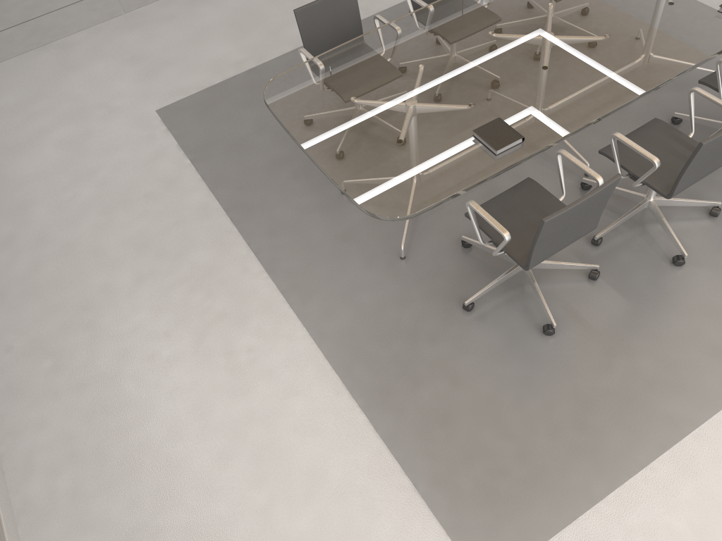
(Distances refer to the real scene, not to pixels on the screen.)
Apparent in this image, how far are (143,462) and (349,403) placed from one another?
99 centimetres

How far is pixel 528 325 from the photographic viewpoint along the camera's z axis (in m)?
3.12

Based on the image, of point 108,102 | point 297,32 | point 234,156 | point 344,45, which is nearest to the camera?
point 344,45

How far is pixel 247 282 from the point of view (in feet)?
11.5

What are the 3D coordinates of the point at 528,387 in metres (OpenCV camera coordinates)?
(0.78, 0.55, 2.91)

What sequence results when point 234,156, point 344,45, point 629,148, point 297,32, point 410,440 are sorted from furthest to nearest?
1. point 297,32
2. point 234,156
3. point 344,45
4. point 629,148
5. point 410,440

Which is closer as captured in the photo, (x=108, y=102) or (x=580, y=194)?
(x=580, y=194)

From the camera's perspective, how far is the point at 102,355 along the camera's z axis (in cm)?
330

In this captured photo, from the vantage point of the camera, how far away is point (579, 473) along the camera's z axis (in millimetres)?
2647

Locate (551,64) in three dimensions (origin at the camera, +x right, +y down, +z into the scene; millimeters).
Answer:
(985, -1065, 3228)

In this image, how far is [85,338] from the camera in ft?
11.1

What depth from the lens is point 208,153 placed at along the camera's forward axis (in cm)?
422

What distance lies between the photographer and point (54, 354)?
11.0 ft

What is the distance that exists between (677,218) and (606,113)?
88 centimetres

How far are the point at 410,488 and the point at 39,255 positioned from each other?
265cm

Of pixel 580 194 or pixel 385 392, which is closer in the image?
pixel 385 392

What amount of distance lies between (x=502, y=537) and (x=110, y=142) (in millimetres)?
3607

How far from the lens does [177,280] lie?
3.57m

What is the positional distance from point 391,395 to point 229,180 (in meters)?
1.87

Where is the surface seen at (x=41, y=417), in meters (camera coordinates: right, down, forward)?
(-1.59, 0.73, 3.11)

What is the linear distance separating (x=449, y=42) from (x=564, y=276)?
4.67ft

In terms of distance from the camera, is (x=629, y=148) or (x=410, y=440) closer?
(x=410, y=440)

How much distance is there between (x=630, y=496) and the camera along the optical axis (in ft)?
8.44
